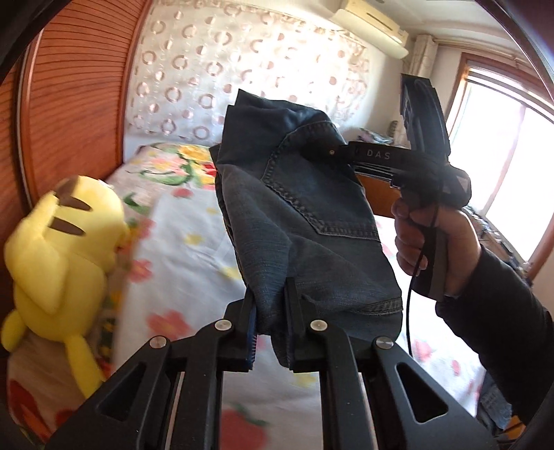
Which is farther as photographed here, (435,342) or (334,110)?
(334,110)

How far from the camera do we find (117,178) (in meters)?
0.687

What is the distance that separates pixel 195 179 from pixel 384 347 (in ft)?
3.266

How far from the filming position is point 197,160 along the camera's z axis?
1.098 meters

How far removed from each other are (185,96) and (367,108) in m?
1.813

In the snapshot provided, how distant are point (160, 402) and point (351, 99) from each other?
7.793 feet

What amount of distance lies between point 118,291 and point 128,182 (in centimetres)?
48.3

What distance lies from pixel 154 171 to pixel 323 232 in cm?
90.6

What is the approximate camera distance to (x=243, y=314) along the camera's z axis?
0.279 feet

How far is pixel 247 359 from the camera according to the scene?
2.55 inches

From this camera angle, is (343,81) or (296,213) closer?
(296,213)

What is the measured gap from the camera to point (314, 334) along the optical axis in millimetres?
72

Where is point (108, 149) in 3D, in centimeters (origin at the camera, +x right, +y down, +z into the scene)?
(-77.7, -40.2, 74.4)

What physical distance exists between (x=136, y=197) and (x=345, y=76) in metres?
2.075

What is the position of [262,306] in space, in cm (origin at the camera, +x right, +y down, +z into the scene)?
(-0.4, 3.4, 9.8)

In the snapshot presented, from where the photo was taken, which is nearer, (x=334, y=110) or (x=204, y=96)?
(x=204, y=96)

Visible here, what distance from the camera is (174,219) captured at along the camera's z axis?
0.955 ft

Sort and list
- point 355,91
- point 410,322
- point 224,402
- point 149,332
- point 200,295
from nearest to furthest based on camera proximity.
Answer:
point 224,402 → point 149,332 → point 200,295 → point 410,322 → point 355,91

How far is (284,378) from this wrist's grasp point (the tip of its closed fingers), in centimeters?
10.6

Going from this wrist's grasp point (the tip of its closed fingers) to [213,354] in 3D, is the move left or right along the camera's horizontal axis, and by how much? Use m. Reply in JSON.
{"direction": "left", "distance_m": 0.019}

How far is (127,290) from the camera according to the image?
18.7 cm

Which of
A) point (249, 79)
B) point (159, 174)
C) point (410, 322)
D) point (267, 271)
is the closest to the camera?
point (267, 271)

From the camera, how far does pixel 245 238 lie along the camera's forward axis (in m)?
0.121

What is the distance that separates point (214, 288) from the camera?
223 millimetres

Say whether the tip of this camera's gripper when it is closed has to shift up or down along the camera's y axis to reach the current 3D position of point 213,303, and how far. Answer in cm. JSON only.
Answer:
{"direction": "down", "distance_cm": 3.8}

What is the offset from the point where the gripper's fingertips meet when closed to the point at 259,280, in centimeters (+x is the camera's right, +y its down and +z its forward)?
(-0.6, -1.1, -2.4)

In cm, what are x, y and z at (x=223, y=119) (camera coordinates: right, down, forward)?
(-43.7, -103.6, 171.9)
